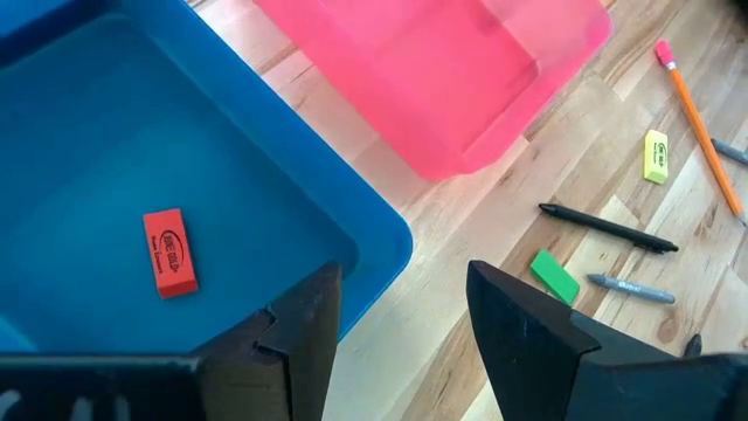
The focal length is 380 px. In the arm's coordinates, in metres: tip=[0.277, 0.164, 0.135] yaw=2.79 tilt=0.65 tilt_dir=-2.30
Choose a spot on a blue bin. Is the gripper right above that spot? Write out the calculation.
Blue bin: at (210, 152)
Where the gripper would land: (331, 297)
Error right in the picture ~ -0.083 m
Error up in the picture ~ 0.091 m
Picture right, in the arm's axes = (cos(yaw), sin(yaw)) = (cos(2.79), sin(2.79)) = (-0.939, 0.344)
Picture up, in the arm's axes = (-sin(yaw), cos(yaw)) = (-0.344, -0.939)
Move = error right * picture right + error up * picture up = -0.083 * (-0.939, 0.344) + 0.091 * (-0.344, -0.939) = (0.047, -0.114) m
New position = tip + move = (0.277, 0.164) + (0.047, -0.114) = (0.324, 0.050) m
Distance to move = sqrt(0.047**2 + (-0.114)**2) = 0.123 m
Lined up (within 0.02 m)? 0.123 >= 0.02, so no
